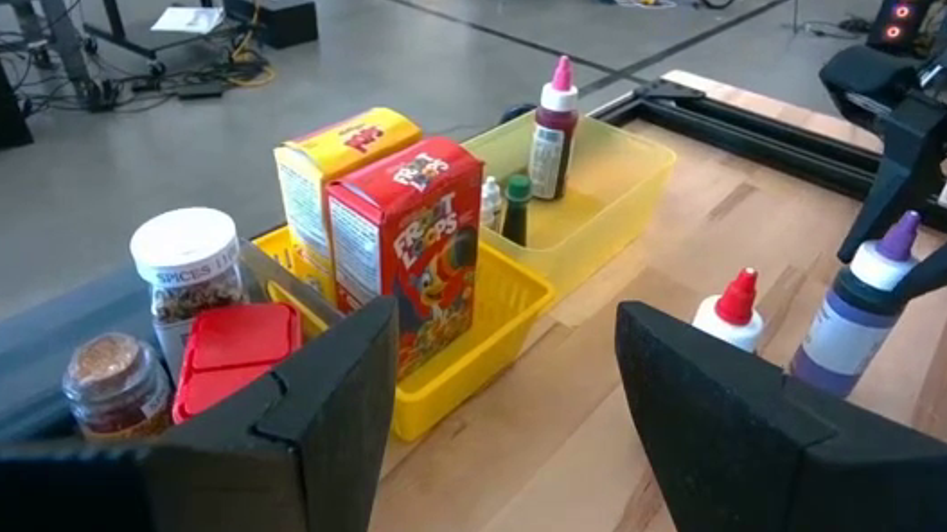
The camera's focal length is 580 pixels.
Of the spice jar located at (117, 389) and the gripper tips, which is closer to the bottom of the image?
the spice jar located at (117, 389)

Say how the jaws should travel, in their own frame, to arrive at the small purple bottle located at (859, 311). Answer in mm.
right: 199, down: 92, forward: 170

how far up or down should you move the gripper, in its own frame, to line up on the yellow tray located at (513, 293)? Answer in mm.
down: 100

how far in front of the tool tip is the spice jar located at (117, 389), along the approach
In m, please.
0.117

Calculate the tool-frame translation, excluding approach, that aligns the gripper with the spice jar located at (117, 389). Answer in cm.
left: 16.0, down: 10.1

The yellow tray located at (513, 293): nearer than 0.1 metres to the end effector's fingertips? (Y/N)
N

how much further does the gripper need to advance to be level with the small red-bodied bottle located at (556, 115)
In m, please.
0.359

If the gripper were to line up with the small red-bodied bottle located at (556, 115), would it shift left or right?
right

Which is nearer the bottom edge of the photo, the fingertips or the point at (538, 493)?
the point at (538, 493)

